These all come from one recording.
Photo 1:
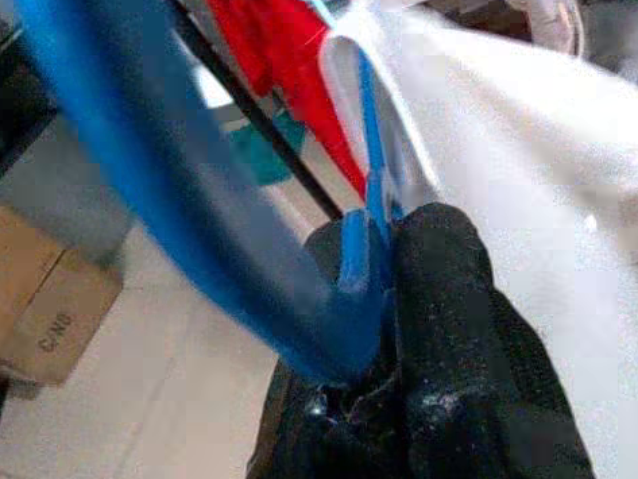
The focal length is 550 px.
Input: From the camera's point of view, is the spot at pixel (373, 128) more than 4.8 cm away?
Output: yes
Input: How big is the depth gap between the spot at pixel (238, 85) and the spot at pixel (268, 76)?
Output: around 12.3 cm
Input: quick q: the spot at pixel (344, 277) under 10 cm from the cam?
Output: yes
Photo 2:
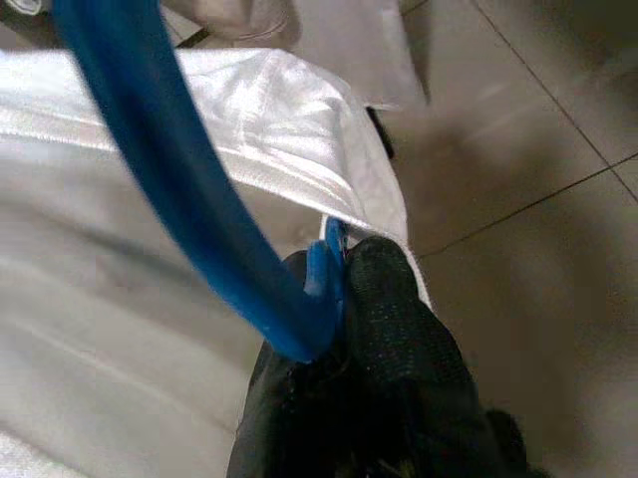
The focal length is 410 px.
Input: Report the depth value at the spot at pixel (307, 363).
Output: around 5.9 cm
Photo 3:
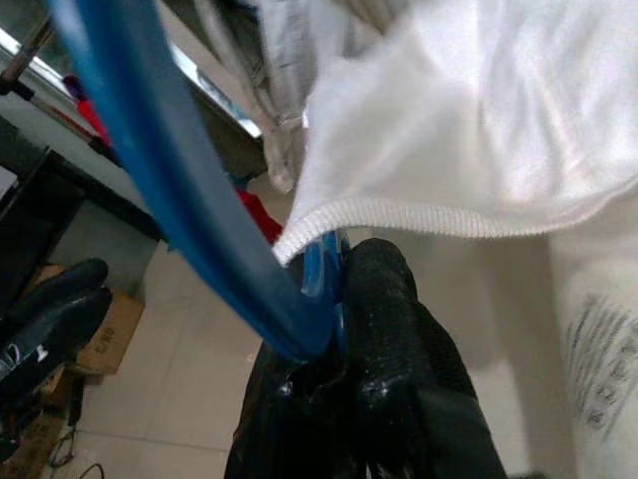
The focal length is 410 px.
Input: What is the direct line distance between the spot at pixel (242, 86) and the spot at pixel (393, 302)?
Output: around 52.7 cm
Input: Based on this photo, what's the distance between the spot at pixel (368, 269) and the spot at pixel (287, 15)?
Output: around 34.9 cm
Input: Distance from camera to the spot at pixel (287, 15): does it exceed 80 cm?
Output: no
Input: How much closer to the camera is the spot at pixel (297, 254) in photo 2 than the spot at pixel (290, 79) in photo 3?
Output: 31.0 cm
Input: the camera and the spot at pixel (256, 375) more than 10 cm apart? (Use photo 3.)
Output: no
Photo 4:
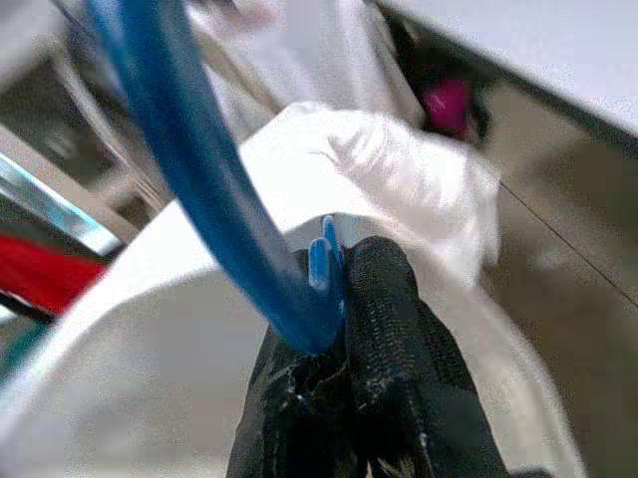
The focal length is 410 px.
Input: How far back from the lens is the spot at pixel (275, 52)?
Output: around 52.9 cm
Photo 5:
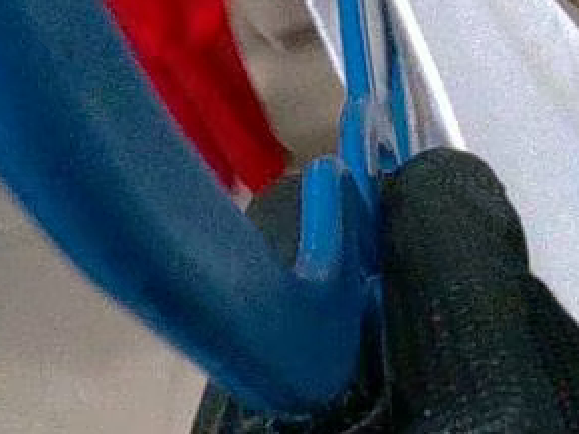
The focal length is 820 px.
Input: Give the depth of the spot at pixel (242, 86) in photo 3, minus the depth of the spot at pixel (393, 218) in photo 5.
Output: 45.7 cm
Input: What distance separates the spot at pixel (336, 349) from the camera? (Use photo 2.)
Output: around 6.2 cm
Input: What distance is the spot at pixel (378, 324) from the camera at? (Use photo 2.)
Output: around 6.3 cm
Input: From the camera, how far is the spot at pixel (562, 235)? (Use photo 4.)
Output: around 96.1 cm
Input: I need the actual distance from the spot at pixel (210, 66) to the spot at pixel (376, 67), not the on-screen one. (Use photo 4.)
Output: around 18.8 cm
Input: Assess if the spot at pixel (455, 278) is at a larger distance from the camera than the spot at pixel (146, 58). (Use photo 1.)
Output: yes
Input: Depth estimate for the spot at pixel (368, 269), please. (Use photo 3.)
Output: around 7.3 cm
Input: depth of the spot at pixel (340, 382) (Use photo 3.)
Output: around 6.1 cm
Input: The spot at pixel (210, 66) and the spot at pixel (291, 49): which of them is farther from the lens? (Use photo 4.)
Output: the spot at pixel (291, 49)
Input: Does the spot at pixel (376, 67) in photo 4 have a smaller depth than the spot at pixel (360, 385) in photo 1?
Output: no
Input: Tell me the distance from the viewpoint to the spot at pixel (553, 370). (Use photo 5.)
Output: around 6.1 cm
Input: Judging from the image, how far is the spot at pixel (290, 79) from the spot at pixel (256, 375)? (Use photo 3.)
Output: around 37.4 cm
